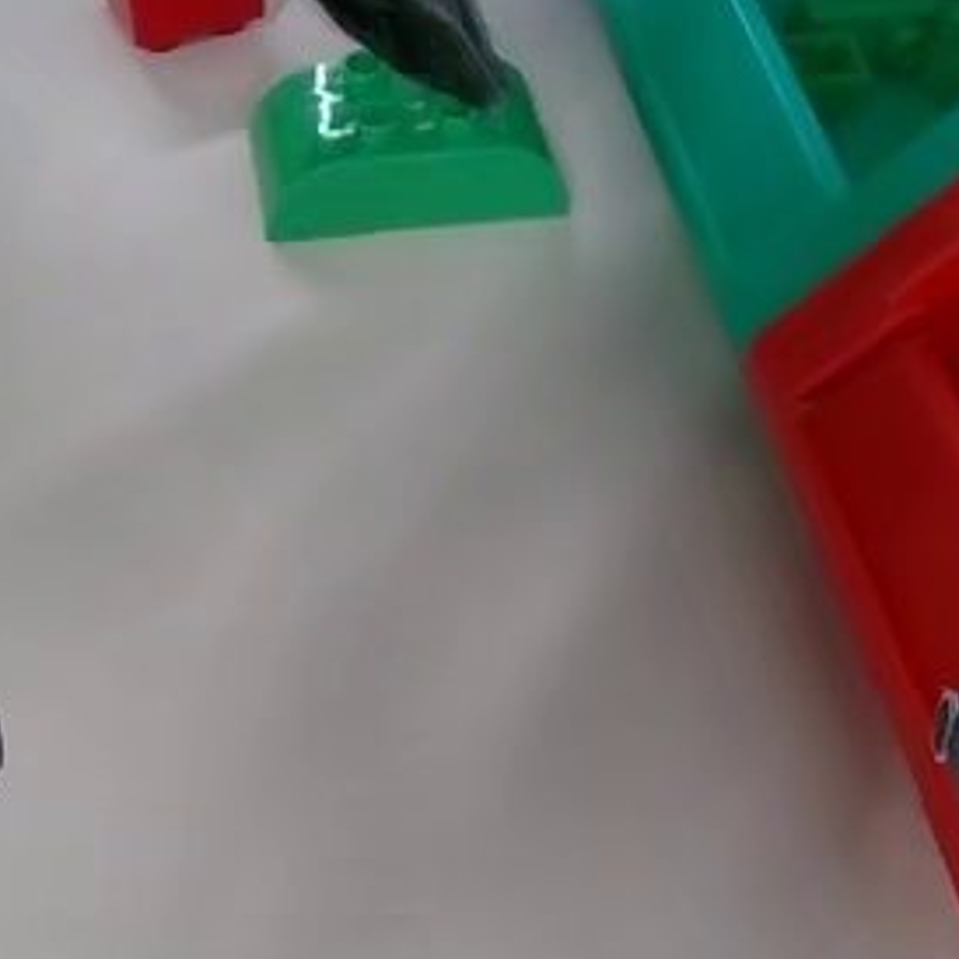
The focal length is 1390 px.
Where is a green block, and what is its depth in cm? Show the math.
Position in the image: (365, 152)
Opposite edges: (257, 154), (539, 127)
Apparent size = √((539 − 257)² + (154 − 127)²) = 283 px
Actual size ≈ 5.8 cm
Distance from the camera = focal length × actual size / apparent size = 1390 × 5.8 / 283 = 28.5 cm
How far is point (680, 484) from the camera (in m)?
0.254
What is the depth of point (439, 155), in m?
0.273
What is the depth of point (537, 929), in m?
0.210
